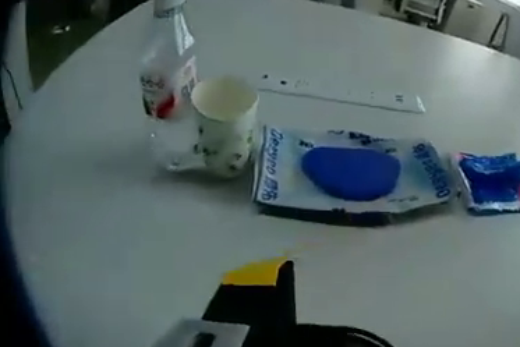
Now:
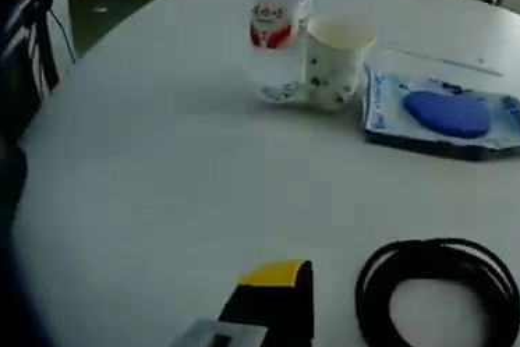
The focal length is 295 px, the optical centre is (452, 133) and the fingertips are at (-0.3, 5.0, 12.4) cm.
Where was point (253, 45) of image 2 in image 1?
[146, 114]
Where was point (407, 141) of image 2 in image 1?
[300, 211]
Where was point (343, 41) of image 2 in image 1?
[221, 111]
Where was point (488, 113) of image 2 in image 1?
[397, 166]
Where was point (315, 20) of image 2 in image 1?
[199, 86]
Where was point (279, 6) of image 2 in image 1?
[160, 76]
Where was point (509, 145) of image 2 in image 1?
[416, 205]
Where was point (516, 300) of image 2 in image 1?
out of view
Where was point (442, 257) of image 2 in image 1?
[335, 343]
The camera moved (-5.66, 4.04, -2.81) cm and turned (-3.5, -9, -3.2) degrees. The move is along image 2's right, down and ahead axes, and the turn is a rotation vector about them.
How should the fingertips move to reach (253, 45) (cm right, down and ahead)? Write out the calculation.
In image 1: (146, 114)
Lens distortion: too large to triangulate
Depth by eye ≈ 21.6 cm
Right of the camera ≈ -18.3 cm
Down from the camera ≈ -8.1 cm
Offset = (right, down, depth) − fingertips = (-18.3, -8.1, 21.6) − (-0.3, 5.0, 12.4) = (-18.0, -13.1, 9.2) cm
If I closed now, would that point be between the fingertips? no
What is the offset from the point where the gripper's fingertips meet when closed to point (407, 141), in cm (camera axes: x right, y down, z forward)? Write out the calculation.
In image 1: (300, 211)
Lens distortion: too large to triangulate
Depth by eye ≈ 29.3 cm
Right of the camera = (x − centre x) × depth / focal length = (407 − 452) × 29.3 / 295 = -4.5 cm
Down from the camera = (y − centre y) × depth / focal length = (141 − 133) × 29.3 / 295 = 0.8 cm
Offset = (right, down, depth) − fingertips = (-4.5, 0.8, 29.3) − (-0.3, 5.0, 12.4) = (-4.2, -4.2, 16.9) cm
If I closed now, would that point be between the fingertips? no
